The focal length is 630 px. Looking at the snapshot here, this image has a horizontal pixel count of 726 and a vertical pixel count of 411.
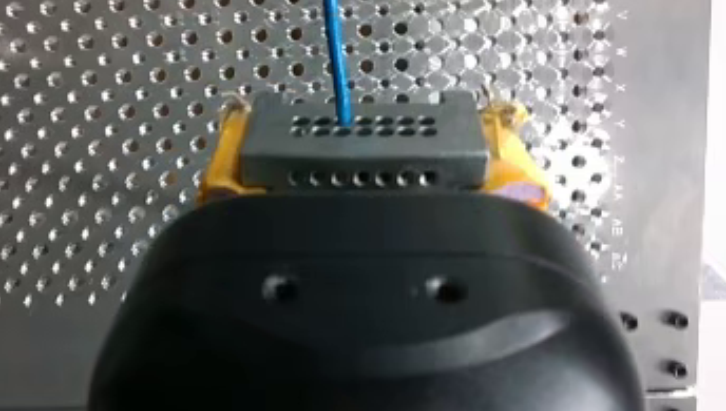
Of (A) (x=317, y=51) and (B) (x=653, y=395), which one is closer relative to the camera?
(A) (x=317, y=51)

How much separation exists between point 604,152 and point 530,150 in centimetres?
4.2

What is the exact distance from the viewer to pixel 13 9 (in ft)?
1.177

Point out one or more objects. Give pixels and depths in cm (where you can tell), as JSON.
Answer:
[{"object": "blue cable", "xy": [332, 32]}, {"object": "dark grey connector", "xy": [359, 163], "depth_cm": 11.6}]

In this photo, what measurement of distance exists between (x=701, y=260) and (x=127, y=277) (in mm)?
341

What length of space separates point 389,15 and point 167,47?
12.8 cm

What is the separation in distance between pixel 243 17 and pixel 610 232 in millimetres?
248

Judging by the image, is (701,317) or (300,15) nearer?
(300,15)

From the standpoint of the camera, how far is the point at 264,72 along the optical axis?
0.366 m

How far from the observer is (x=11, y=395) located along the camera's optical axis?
38.9 centimetres

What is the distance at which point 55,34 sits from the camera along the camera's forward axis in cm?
35.9

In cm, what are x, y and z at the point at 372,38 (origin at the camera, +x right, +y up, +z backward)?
(0.5, 9.5, -36.0)

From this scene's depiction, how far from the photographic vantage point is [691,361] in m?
0.386

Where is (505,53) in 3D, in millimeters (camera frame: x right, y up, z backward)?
(81, 86, -363)

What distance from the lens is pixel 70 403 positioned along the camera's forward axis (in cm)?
39.0

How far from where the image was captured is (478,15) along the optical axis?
1.176 feet

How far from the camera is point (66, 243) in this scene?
0.376 meters
